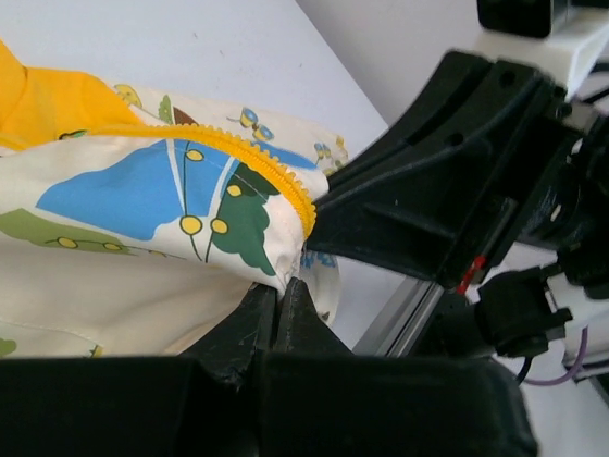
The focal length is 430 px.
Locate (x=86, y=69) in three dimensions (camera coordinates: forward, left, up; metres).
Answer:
(0.391, 0.200, 0.146)

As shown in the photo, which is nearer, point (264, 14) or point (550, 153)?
point (550, 153)

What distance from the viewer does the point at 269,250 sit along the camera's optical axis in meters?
0.125

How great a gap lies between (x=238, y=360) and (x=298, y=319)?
0.089ft

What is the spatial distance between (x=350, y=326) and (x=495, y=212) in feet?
0.955

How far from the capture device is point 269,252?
12.5 centimetres

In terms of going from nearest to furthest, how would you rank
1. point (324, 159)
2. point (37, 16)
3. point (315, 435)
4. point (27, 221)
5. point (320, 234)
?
point (315, 435)
point (27, 221)
point (320, 234)
point (37, 16)
point (324, 159)

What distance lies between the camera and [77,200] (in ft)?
0.403

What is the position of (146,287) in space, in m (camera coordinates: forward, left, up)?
(0.151, 0.056, -0.021)

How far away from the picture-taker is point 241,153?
0.446 ft

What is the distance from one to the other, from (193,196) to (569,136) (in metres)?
0.158

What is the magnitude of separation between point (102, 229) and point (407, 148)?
0.411ft

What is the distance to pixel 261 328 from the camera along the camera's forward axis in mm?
97

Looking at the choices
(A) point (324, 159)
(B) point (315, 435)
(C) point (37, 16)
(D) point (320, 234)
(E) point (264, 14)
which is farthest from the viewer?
(E) point (264, 14)

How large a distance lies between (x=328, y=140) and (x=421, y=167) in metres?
0.398

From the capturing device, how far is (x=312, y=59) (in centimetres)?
68.3

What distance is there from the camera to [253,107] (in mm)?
514

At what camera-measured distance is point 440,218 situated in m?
0.193

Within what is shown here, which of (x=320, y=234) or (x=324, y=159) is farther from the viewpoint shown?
(x=324, y=159)

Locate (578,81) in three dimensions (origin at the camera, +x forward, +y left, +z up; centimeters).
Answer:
(19.2, -12.2, 6.6)

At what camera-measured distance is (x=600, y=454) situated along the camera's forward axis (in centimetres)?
67.7

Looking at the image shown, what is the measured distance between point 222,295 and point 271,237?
3.1cm
